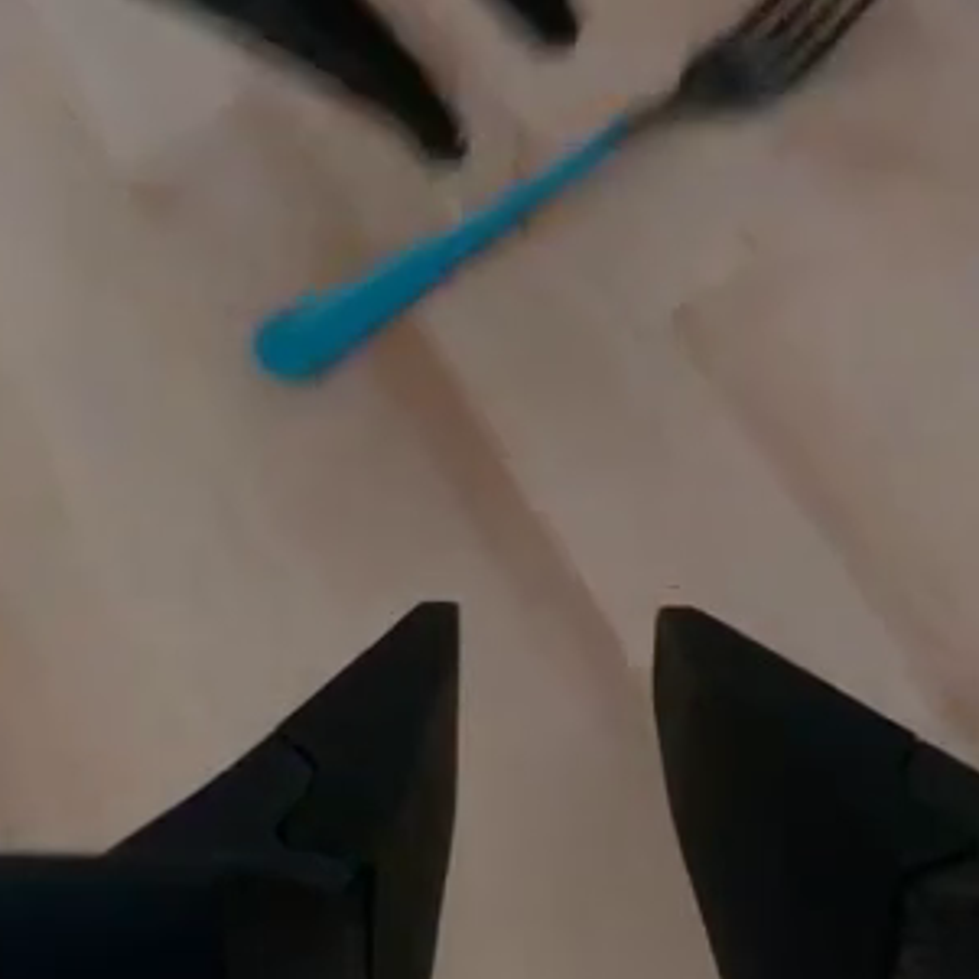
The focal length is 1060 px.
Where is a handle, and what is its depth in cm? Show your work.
Location: (323, 326)
Endpoints: (266, 366), (634, 120)
Span in the image = sqrt((634 - 266)^2 + (366 - 120)^2) = 443 px
Real span: about 10.5 cm
Distance = focal length * real span / span in the image = 1060 * 10.5 / 443 = 25.1 cm
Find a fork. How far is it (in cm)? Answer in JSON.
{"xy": [749, 66], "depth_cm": 24.7}
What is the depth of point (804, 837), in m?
0.071
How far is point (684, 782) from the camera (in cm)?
9.6
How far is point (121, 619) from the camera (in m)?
0.238
